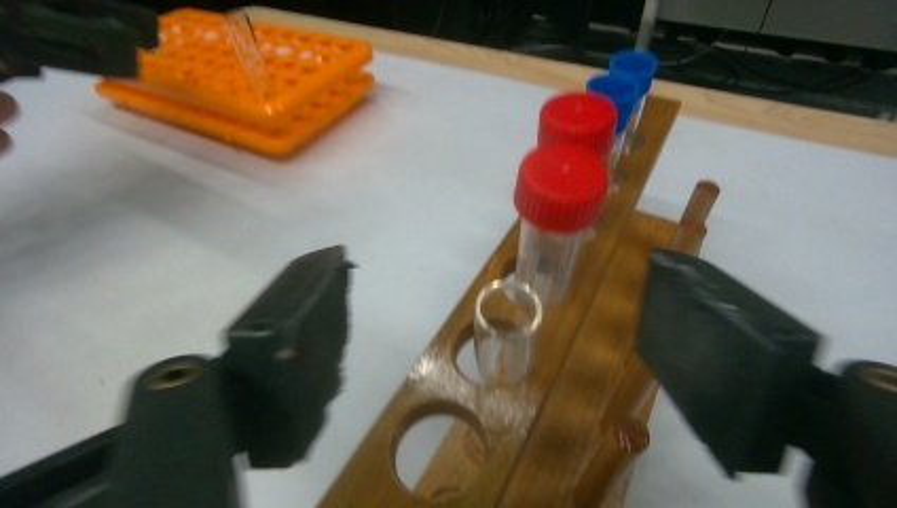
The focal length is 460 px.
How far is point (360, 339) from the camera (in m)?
0.233
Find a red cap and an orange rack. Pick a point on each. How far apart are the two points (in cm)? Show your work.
Red cap: at (561, 176), depth ≈ 10.4 cm
Orange rack: at (191, 89), depth ≈ 34.1 cm
Gap in the image plane ≈ 24.1 cm
Depth gap = 34.1 - 10.4 = 23.7 cm
Distance = √(gap in the image plane² + depth gap²) = √(24.1² + 23.7²) = 33.8 cm
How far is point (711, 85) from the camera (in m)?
1.627
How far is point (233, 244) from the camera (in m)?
0.287
